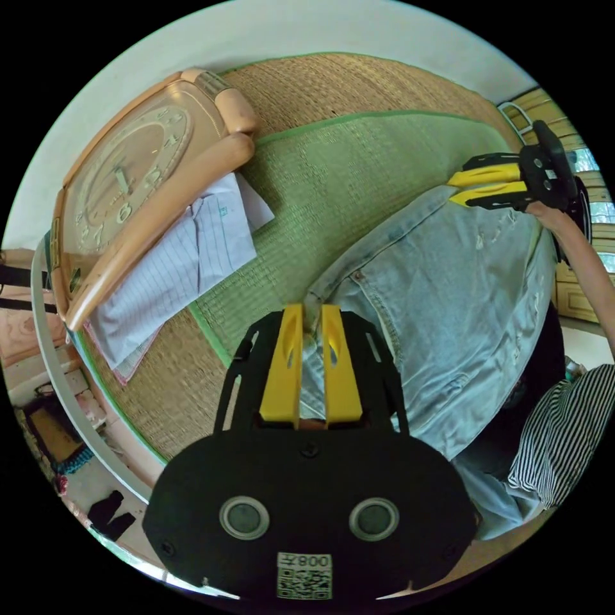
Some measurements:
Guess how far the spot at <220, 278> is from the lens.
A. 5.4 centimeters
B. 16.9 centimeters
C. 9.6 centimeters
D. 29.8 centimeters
B
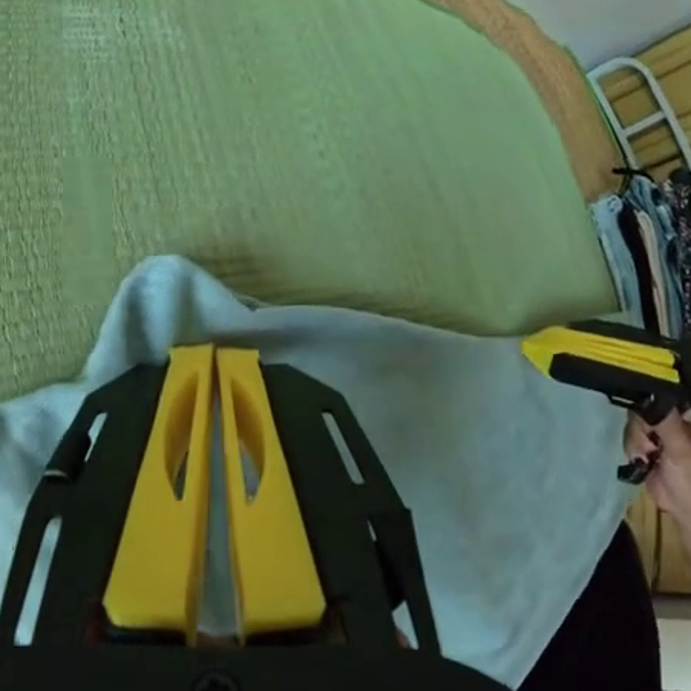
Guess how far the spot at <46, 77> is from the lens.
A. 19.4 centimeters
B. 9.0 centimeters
A
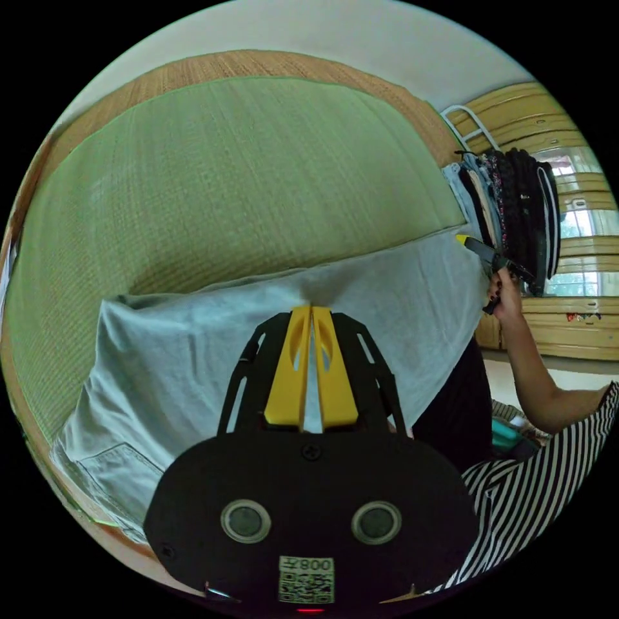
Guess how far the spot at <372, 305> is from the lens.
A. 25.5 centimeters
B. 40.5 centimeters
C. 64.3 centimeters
A
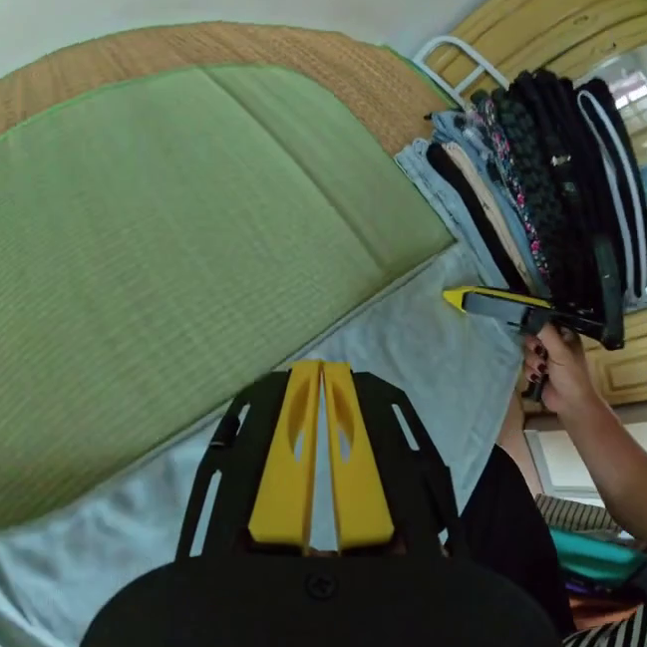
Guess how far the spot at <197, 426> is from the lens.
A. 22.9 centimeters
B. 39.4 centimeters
A
